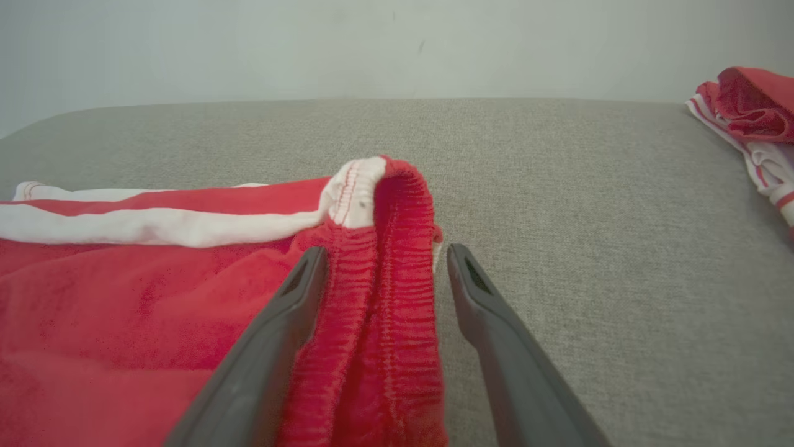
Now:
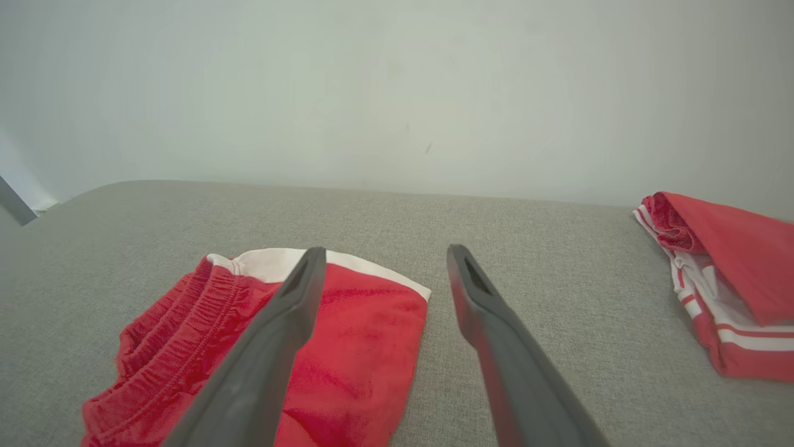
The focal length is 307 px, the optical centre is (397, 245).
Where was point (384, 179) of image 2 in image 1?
[369, 92]
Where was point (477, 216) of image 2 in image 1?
[484, 115]
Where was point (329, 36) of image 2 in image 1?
out of view
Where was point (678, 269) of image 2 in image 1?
[757, 166]
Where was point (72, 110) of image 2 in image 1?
[2, 36]
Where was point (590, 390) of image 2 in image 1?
[659, 328]
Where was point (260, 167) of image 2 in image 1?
[220, 87]
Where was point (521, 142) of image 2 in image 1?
[537, 30]
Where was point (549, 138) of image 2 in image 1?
[574, 22]
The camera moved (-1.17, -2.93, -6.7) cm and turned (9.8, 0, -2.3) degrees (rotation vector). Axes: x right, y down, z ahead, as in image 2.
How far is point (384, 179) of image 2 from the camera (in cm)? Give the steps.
Match in image 1: (369, 92)
Lens distortion: small
With the camera's turn undone = (369, 92) rotated by (-9.8, 0, 2.3) degrees = (376, 152)
Shift in y = 152 − 179 = -27 px
Pixels from centre = 152 − 245 = -93 px
Depth = (focal length × move down − pixels from centre × move ahead) ÷ shift = (307 × (-2.93) − (-93) × (-6.7)) ÷ (-27) = (-899.51 − 623.1) ÷ (-27) = -1522.61 ÷ (-27) = 56.4 cm
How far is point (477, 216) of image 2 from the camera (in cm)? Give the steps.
Match in image 1: (484, 115)
Lens distortion: small
With the camera's turn undone = (484, 115) rotated by (-9.8, 0, 2.3) degrees = (483, 177)
Shift in y = 177 − 216 = -39 px
Pixels from centre = 177 − 245 = -68 px
Depth = (focal length × move down − pixels from centre × move ahead) ÷ shift = (307 × (-2.93) − (-68) × (-6.7)) ÷ (-39) = (-899.51 − 455.6) ÷ (-39) = -1355.11 ÷ (-39) = 34.7 cm
